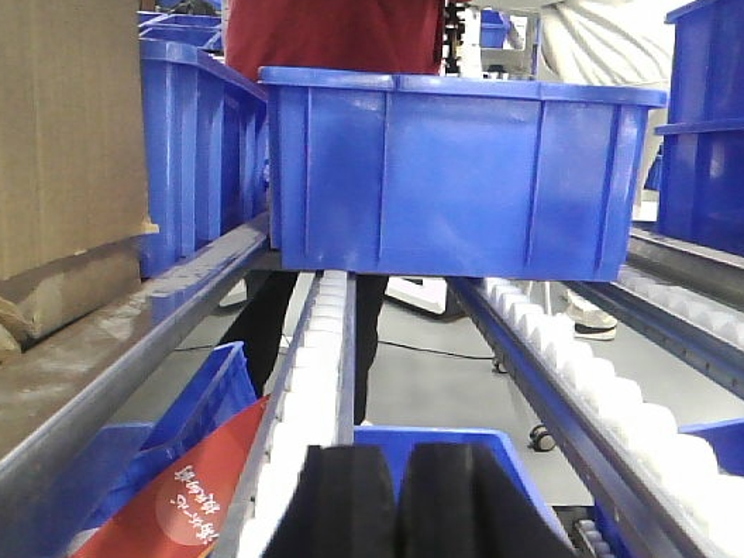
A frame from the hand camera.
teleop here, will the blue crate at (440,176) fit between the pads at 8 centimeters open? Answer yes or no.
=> No
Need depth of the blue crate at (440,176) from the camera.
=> 626 millimeters
